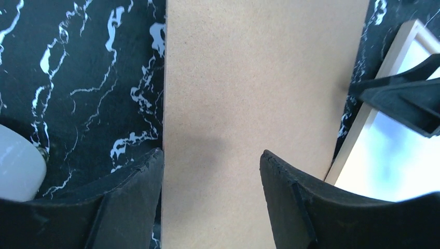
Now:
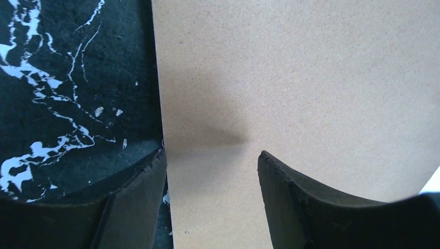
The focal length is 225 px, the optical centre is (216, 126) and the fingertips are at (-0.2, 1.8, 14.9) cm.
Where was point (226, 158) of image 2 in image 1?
[213, 159]
